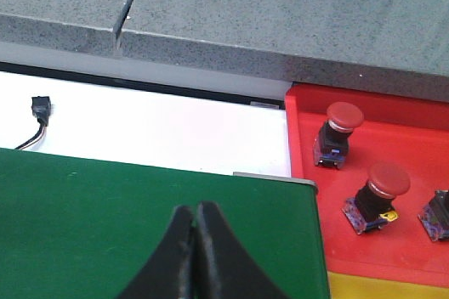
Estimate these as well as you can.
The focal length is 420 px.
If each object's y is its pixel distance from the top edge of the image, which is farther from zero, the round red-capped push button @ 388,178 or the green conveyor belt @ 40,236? The green conveyor belt.
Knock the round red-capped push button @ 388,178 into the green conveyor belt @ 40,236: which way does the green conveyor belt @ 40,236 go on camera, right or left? Left.
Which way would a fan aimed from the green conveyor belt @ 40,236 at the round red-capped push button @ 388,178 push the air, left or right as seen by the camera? Right.
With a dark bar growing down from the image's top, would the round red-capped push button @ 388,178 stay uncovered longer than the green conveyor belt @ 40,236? No.
